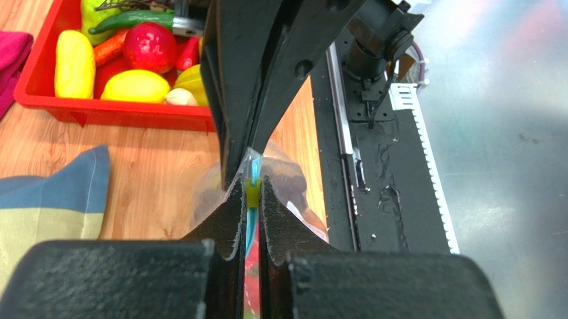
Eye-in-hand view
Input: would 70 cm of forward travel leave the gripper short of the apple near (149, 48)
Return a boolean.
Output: false
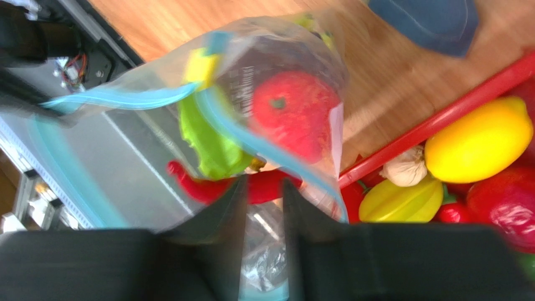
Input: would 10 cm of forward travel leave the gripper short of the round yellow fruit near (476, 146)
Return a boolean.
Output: false
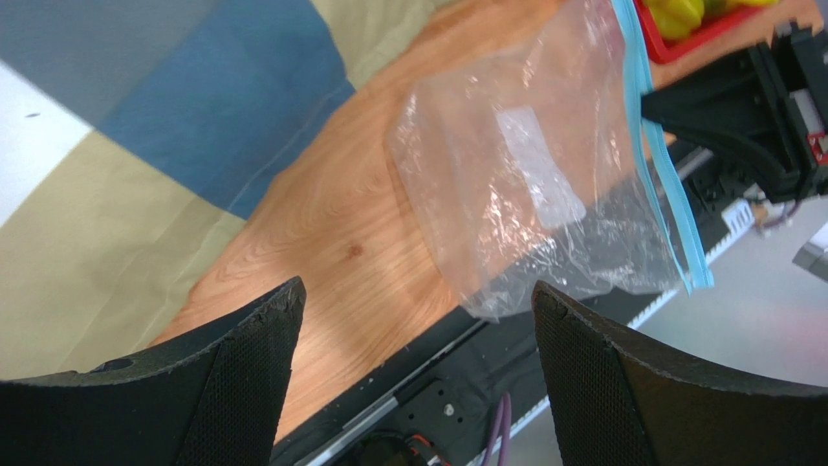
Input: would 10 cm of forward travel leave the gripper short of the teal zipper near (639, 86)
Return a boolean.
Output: true
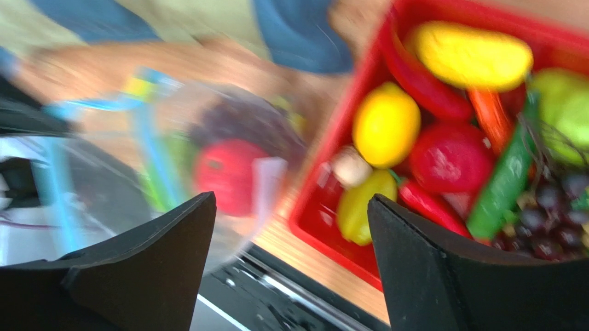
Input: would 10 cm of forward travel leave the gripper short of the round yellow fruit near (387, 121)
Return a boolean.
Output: true
